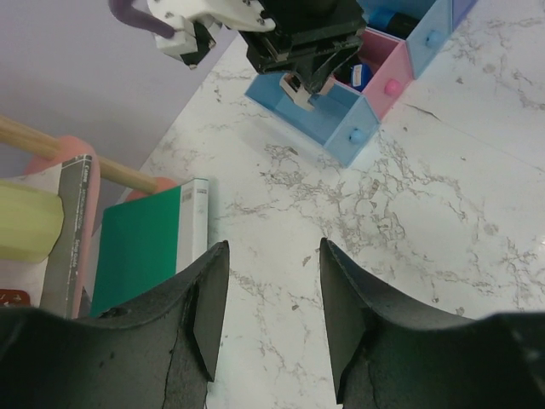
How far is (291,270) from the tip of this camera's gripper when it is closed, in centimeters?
30.6

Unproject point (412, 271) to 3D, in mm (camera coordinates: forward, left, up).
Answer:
(376, -153, -74)

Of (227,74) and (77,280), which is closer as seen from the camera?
(77,280)

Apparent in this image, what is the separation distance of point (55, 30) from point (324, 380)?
1.886 ft

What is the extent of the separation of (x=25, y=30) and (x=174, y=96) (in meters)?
0.232

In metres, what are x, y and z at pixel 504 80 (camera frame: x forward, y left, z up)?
(0.382, -0.263, 0.145)

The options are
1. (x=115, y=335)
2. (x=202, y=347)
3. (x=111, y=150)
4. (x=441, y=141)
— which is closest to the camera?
(x=115, y=335)

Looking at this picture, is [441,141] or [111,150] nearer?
[441,141]

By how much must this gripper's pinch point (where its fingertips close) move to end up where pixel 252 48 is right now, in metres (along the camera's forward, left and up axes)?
(0.088, 0.016, 0.131)

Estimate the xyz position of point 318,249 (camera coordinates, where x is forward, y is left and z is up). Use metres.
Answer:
(0.437, -0.053, -0.057)

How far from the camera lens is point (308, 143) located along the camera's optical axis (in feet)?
1.594

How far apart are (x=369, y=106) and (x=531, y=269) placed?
0.791 feet

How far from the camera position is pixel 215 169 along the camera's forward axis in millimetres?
560

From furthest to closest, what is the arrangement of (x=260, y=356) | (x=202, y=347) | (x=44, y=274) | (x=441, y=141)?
(x=260, y=356), (x=441, y=141), (x=44, y=274), (x=202, y=347)

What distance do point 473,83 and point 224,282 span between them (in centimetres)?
40.9

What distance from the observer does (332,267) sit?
0.363ft

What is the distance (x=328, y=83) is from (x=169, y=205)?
0.317 meters

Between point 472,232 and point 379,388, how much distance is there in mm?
347

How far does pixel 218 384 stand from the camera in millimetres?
454

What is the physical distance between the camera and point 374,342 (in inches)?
2.47

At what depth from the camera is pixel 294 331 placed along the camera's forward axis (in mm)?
424

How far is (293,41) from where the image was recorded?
22.8cm

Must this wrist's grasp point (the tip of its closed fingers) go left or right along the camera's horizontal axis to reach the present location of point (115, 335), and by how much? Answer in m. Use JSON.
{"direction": "left", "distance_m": 0.021}

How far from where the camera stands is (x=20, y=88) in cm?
46.3

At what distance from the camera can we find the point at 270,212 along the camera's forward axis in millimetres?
487

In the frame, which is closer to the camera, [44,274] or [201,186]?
[44,274]

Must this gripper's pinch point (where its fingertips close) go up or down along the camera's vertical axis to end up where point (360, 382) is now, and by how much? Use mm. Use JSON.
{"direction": "down", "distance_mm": 21}
